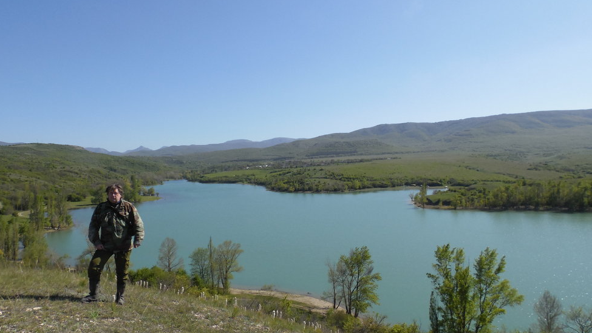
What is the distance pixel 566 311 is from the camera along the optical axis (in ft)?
80.6

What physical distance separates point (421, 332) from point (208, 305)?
20.4m

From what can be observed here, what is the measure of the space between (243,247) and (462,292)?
87.0 feet

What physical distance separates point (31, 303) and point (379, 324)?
1998cm

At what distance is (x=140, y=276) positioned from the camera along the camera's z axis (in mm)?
25731

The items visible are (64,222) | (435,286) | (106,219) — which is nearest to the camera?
(106,219)

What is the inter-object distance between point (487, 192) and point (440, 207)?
13411mm

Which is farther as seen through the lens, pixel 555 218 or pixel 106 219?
pixel 555 218

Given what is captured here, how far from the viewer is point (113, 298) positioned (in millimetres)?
5964

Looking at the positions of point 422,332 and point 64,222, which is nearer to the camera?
point 422,332

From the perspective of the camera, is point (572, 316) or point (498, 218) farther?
point (498, 218)

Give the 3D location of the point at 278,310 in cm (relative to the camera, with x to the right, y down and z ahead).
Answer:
(-54, 412, 1001)

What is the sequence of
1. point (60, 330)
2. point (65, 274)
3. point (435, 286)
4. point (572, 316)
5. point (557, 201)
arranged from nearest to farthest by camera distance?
1. point (60, 330)
2. point (65, 274)
3. point (572, 316)
4. point (435, 286)
5. point (557, 201)

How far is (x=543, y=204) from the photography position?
224 ft

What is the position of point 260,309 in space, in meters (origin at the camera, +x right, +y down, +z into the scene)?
(-0.89, 3.43, 8.36)

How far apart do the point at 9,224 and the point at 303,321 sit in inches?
1675

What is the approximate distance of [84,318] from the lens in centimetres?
488

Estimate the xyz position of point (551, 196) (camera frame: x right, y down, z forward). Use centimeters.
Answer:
(4706, 555, 6816)

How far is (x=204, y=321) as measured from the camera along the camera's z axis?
5.94 meters

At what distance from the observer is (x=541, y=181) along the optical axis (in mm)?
78457

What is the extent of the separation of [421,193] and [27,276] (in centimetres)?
7701

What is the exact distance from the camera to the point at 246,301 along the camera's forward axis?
12.4m

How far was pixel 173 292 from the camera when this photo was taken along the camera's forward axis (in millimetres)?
7826
